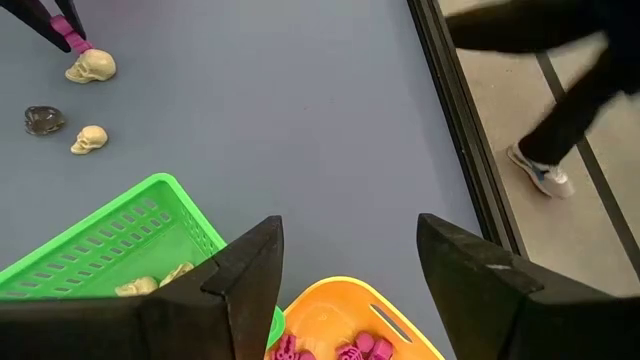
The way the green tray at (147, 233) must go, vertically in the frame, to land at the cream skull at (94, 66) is up.
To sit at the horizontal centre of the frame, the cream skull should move right.
